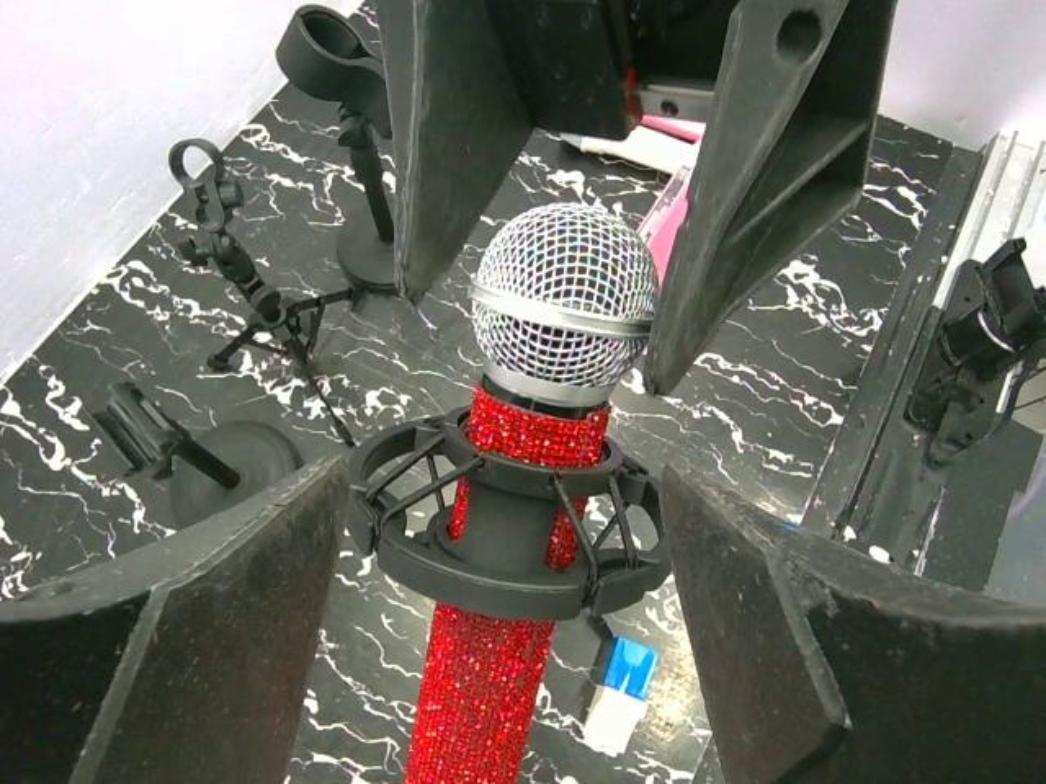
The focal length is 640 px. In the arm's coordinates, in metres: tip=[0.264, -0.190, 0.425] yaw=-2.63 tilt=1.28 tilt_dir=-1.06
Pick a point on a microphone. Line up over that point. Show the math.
Microphone: pixel (540, 428)
Where the gripper would land: (503, 504)
Error right in the picture ≈ 0.010 m
Error up in the picture ≈ 0.017 m
Picture right, in the arm's axes = (cos(yaw), sin(yaw)) = (cos(-2.63), sin(-2.63)) = (-0.872, -0.490)
Picture up, in the arm's axes = (-sin(yaw), cos(yaw)) = (0.490, -0.872)
Move = error right × picture right + error up × picture up = 0.010 × (-0.872, -0.490) + 0.017 × (0.490, -0.872) = (0.000, -0.020) m
New position = tip + move = (0.264, -0.190) + (0.000, -0.020) = (0.264, -0.210) m
Length of the move = √(0.000² + (-0.020)²) = 0.02000 m
Lined up before the move (within 0.02 m)? 0.02000 ≥ 0.02, so no
